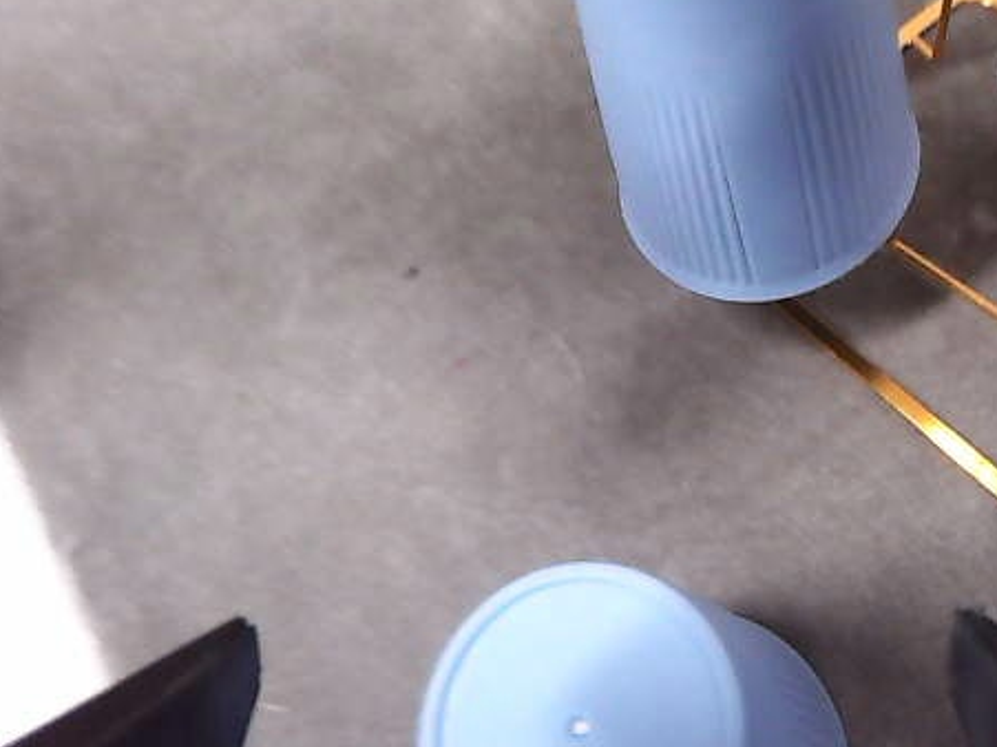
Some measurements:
Does the end effector need a leftward or rightward shift to align with the blue cup at (735,7)?

right

Determine the axial distance between the fingertips and the blue cup at (735,7). (in cm) Just the number.

9.4

What is the up/down distance the TCP must travel in the tool frame to align with the blue cup at (735,7), in cm? Just the number. Count down as positive.

-7.4

